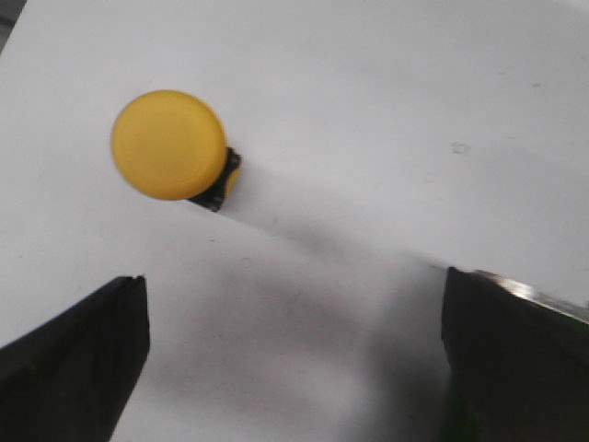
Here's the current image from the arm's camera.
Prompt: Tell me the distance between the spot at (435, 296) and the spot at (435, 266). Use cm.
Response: 1.5

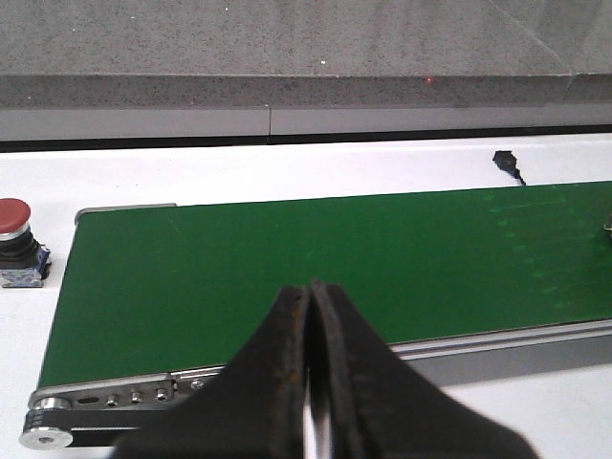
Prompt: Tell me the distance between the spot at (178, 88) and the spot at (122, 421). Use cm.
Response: 35.3

